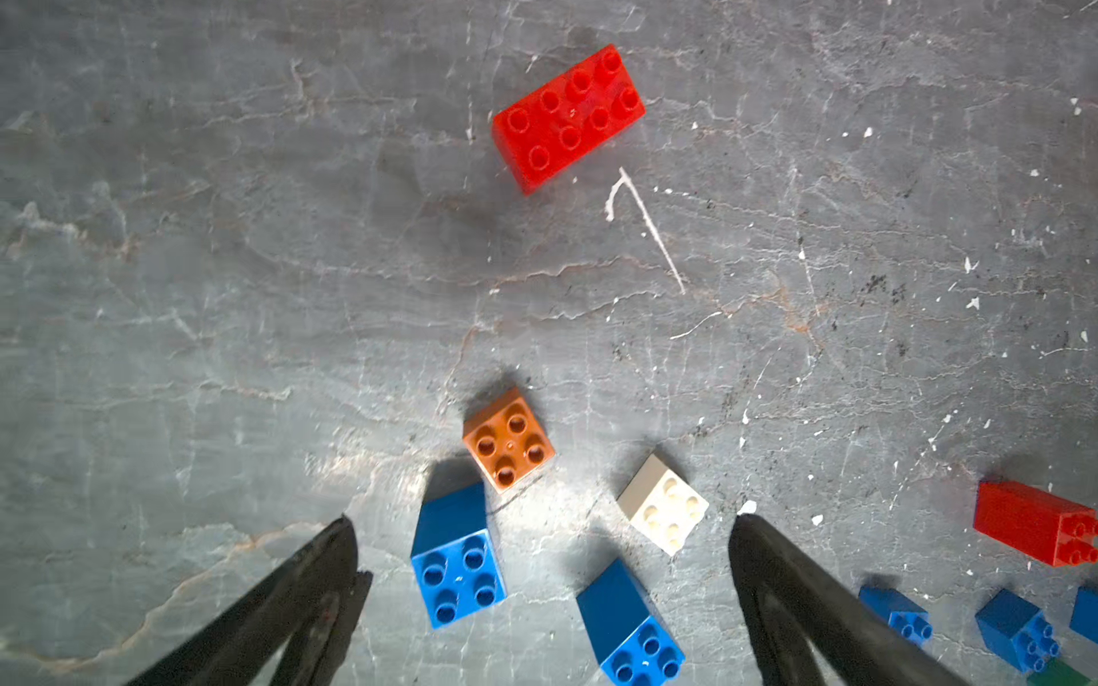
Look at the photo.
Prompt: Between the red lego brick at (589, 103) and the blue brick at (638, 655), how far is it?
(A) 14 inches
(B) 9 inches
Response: B

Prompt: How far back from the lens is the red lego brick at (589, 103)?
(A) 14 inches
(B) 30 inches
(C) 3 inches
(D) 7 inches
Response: D

